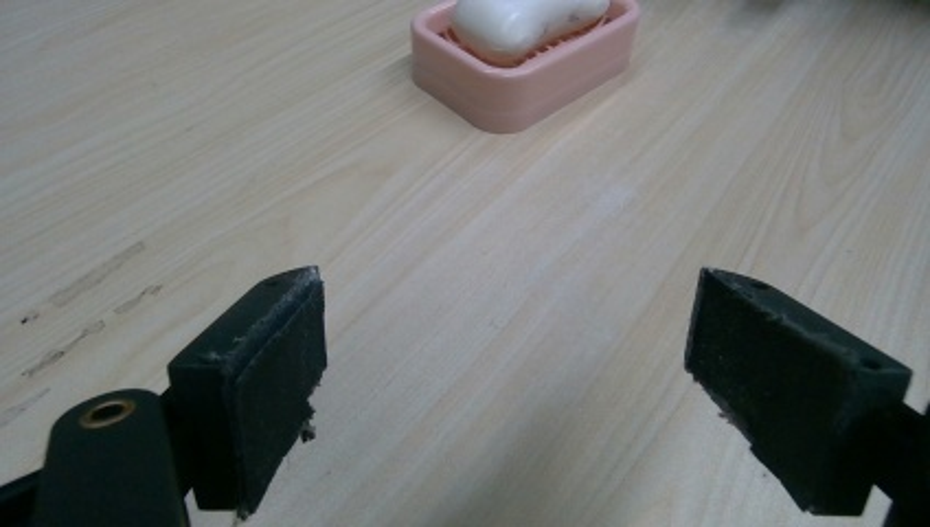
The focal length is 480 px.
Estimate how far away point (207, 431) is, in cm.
6.6
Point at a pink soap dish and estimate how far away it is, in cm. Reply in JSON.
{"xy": [505, 97], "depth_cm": 24.3}
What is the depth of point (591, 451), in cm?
16.4
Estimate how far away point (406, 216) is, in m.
0.22
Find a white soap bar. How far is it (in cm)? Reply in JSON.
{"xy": [501, 27], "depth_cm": 24.1}
